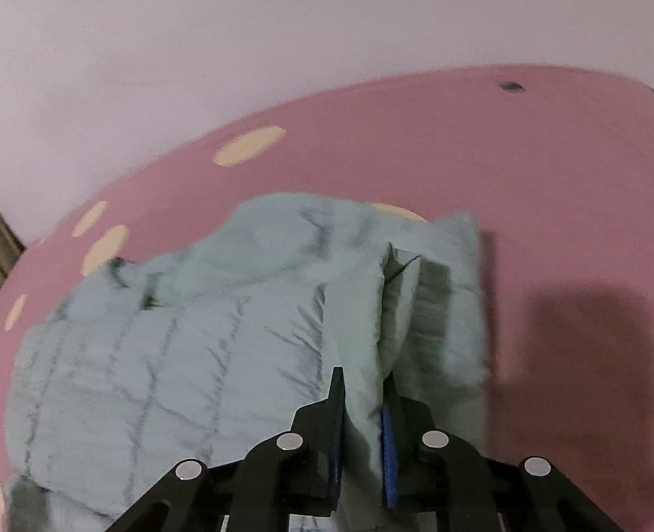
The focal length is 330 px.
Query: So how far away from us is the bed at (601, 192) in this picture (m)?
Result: It's 0.19 m away.
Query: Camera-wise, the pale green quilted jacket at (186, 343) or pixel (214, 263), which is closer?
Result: Going with the pale green quilted jacket at (186, 343).
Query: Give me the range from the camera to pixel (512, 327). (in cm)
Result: Somewhere near 16 cm.
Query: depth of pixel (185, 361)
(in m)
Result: 0.19 m or so.
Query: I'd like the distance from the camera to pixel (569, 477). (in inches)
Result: Roughly 4 in from the viewpoint.
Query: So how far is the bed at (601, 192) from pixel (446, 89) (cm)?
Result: Straight line: 27 cm.
